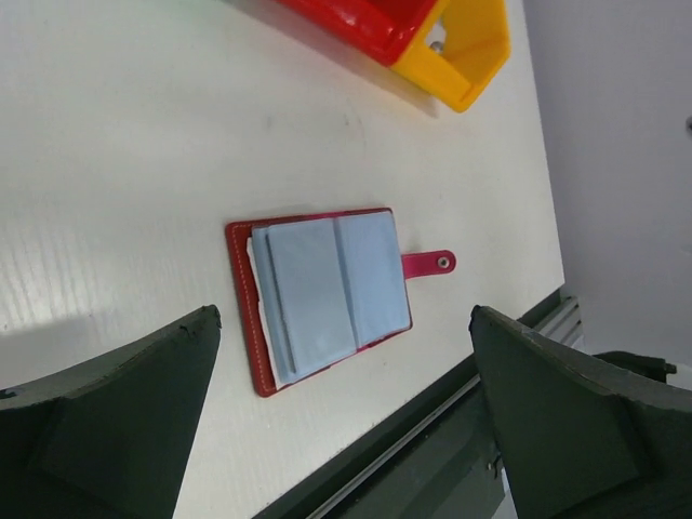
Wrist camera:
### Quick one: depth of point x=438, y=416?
It's roughly 15.6 inches from the lens.

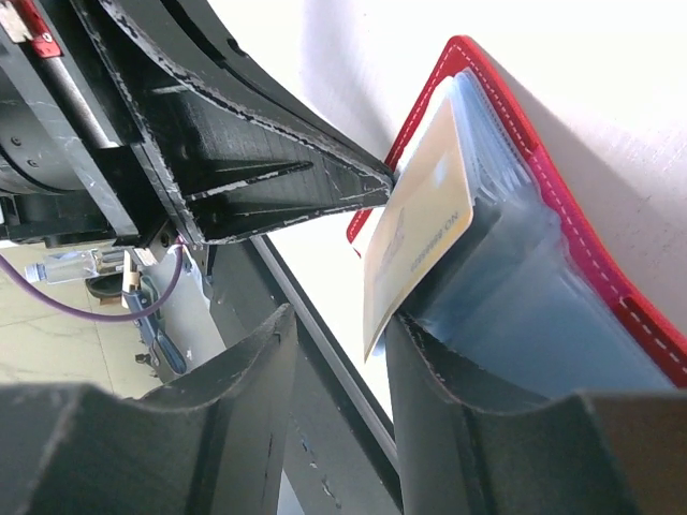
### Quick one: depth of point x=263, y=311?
It's roughly 12.4 inches from the lens.

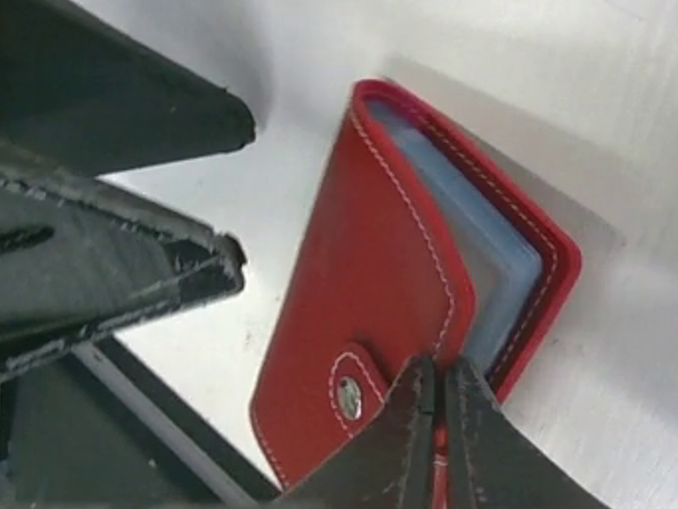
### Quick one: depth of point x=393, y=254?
It's roughly 6.1 inches from the lens.

